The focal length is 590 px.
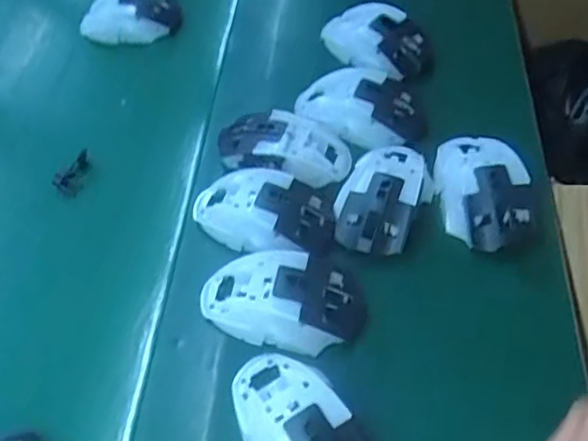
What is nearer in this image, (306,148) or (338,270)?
(338,270)

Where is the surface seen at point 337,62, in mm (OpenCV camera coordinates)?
(46, -167, 624)

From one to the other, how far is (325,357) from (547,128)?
0.498 metres

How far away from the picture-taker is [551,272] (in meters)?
0.437

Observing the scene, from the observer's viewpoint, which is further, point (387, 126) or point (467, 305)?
point (387, 126)

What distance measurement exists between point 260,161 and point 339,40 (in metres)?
0.187

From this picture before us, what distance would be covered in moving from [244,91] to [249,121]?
161 mm

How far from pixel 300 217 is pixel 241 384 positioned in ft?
0.452

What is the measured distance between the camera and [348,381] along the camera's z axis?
0.407 metres

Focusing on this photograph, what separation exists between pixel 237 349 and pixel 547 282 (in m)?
0.234

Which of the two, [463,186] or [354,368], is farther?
[463,186]

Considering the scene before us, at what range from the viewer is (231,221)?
18.36 inches

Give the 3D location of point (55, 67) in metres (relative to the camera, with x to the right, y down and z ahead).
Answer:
(-0.295, -0.189, 0.724)

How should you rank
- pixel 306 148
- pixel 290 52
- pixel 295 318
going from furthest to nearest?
pixel 290 52 → pixel 306 148 → pixel 295 318

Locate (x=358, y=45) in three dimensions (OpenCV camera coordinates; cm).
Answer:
(6.4, -17.5, 59.1)

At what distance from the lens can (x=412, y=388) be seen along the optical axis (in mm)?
413

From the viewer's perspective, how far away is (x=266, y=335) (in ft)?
1.339

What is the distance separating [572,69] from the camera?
0.751m

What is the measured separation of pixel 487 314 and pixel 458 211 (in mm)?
81

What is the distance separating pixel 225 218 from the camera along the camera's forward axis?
1.536 ft

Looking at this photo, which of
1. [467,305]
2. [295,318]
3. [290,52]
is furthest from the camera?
[290,52]

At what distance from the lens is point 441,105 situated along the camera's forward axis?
2.090ft

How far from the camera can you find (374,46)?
0.579 m
